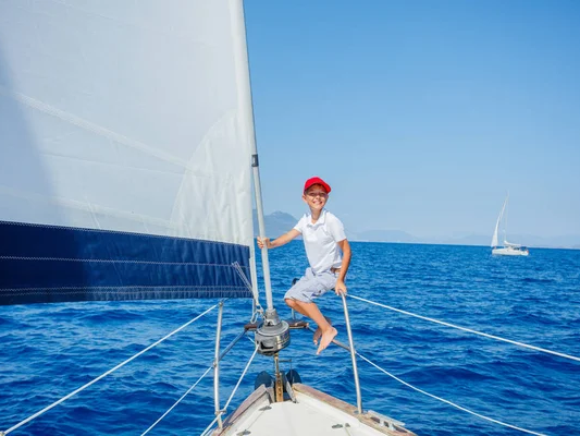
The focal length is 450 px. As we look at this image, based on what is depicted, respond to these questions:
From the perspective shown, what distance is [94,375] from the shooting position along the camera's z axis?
6.43 m

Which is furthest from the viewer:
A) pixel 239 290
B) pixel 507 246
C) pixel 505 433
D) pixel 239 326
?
pixel 507 246

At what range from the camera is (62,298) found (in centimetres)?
246

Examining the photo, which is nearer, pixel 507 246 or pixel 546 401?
pixel 546 401

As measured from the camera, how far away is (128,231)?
273 centimetres

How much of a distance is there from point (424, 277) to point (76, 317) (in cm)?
1862

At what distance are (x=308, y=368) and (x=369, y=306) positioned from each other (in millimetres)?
6514

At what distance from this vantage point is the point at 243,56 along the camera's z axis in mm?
2950

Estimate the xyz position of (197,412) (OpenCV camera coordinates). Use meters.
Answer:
(-1.15, 2.42, 5.57)

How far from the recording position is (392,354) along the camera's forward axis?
26.8ft

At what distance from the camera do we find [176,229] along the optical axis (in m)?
2.94

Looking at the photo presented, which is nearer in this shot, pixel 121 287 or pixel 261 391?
pixel 121 287

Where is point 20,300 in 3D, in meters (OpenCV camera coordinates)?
(-1.37, 0.42, 2.28)

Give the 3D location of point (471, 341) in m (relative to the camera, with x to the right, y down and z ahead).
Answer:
(3.88, 2.63, 9.45)

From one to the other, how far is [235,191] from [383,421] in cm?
189

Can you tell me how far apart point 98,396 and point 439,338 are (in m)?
6.90

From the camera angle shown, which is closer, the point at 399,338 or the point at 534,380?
the point at 534,380

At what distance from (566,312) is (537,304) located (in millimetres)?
1253

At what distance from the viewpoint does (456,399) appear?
246 inches

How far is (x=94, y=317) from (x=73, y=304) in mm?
2354

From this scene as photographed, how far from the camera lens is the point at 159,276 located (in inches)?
113

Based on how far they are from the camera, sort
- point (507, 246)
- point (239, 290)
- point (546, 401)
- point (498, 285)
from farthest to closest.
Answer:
point (507, 246)
point (498, 285)
point (546, 401)
point (239, 290)

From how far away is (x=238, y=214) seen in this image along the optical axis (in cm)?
318
